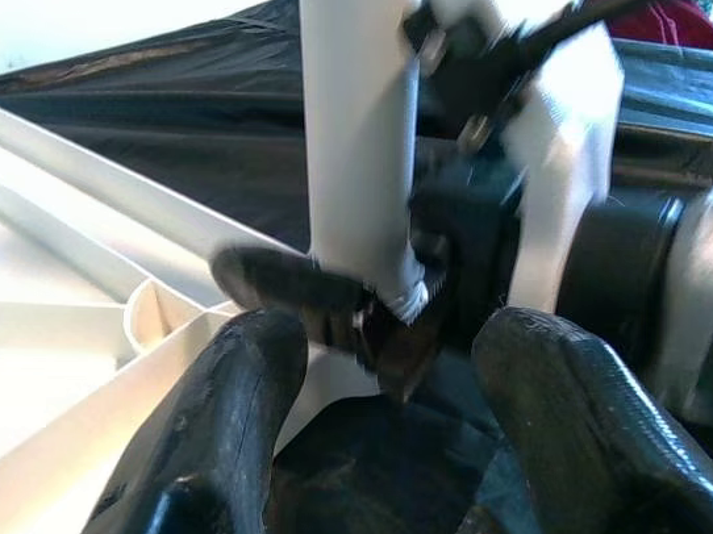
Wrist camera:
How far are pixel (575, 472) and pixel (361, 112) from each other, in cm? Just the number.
11.2
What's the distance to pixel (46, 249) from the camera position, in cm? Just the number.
26.4
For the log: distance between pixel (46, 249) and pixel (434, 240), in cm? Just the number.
21.0
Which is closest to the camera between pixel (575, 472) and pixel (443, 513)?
pixel (575, 472)
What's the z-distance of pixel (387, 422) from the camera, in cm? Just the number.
19.3
